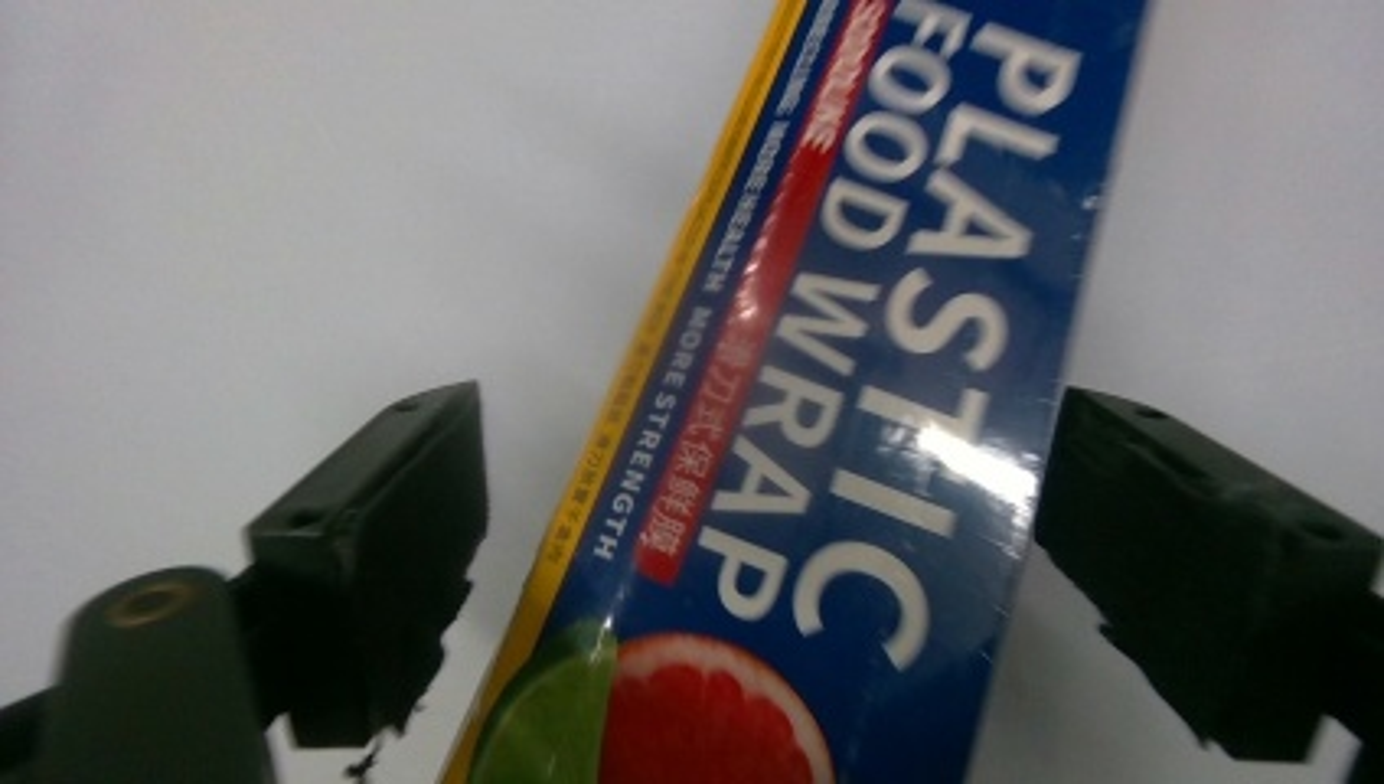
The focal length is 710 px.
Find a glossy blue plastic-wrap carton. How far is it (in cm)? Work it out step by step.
Position in the image: (912, 442)
Opposite edges: (631, 347), (1044, 461)
Size in pixels = sqrt((1044 - 631)^2 + (461 - 347)^2) = 428 px
True size: about 4.8 cm
Depth = focal length * true size / size in pixels = 710 * 4.8 / 428 = 8.0 cm
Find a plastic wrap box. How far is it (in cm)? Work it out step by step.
Position in the image: (882, 377)
Opposite edges: (629, 346), (1041, 461)
Size in pixels = sqrt((1041 - 629)^2 + (461 - 346)^2) = 428 px
True size: about 4.9 cm
Depth = focal length * true size / size in pixels = 710 * 4.9 / 428 = 8.1 cm
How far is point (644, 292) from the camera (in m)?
0.150
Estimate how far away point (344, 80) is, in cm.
17.2
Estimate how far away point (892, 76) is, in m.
0.093
